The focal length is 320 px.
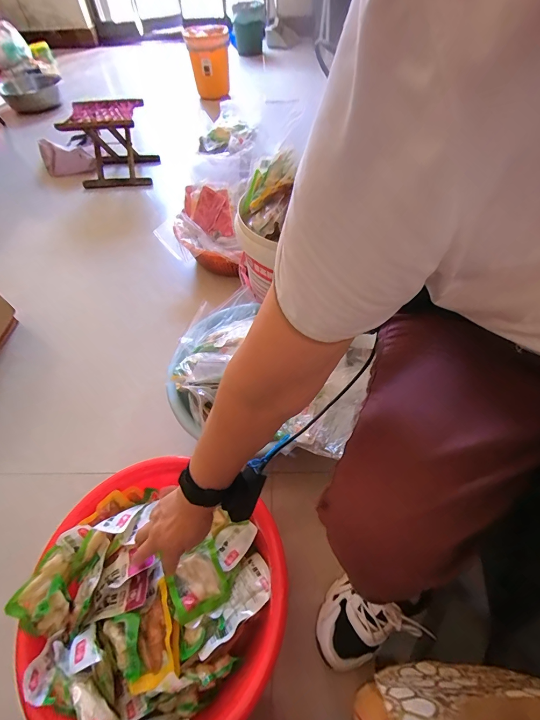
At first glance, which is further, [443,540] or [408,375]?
[408,375]

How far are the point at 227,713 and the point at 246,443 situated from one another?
1.147ft

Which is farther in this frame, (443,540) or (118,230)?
(118,230)

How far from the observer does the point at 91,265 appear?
4.379ft

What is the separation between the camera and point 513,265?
0.644ft

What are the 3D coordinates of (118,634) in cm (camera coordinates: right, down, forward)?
(-21.1, 38.1, 45.2)

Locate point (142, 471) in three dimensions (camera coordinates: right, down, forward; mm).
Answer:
(-223, 195, 569)

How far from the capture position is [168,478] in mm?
589

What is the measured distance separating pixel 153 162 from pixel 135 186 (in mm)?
217

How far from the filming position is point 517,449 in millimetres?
259

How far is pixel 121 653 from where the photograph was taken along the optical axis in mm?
442

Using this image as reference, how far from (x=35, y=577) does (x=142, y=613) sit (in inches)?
6.26

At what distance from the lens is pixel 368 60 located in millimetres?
127

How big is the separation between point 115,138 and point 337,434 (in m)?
1.600

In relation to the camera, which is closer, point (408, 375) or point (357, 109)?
point (357, 109)

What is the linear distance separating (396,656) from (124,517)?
472 millimetres

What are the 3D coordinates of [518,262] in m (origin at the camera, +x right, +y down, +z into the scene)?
(0.149, -0.058, 0.194)

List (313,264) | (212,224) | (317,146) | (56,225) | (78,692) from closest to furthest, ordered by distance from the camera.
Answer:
(317,146)
(313,264)
(78,692)
(212,224)
(56,225)

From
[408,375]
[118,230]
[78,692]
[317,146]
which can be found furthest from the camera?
[118,230]

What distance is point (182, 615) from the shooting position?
46.1 centimetres

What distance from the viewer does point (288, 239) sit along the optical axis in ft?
0.659

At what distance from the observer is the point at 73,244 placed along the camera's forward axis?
4.237ft

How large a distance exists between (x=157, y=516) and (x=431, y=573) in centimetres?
34.6
